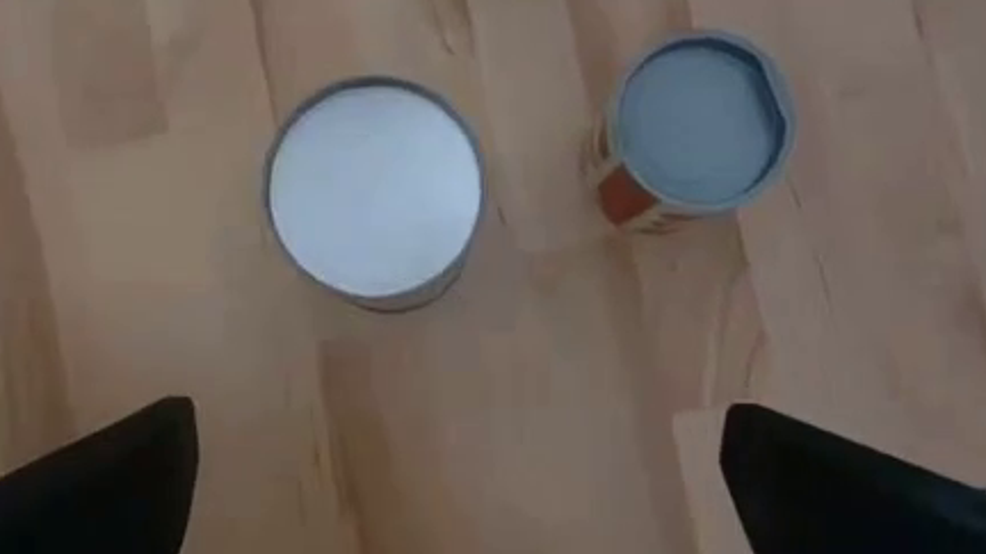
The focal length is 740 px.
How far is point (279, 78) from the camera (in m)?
0.319
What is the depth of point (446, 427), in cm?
31.2
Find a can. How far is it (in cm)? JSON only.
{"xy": [692, 135], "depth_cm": 26.5}
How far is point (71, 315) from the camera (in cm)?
31.7
